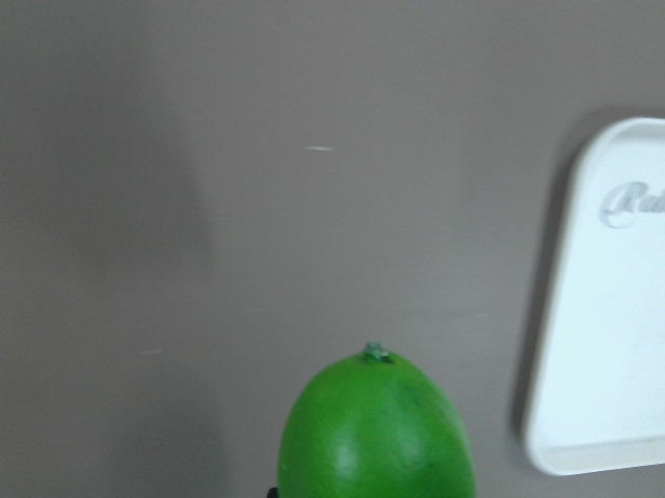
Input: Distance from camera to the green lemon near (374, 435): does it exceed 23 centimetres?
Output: no
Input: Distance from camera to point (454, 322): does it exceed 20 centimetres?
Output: yes
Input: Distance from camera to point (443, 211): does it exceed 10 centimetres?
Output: yes
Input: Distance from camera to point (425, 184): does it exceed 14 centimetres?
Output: yes
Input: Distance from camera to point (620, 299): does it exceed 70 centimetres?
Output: no
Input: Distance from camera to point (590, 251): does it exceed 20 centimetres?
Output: yes
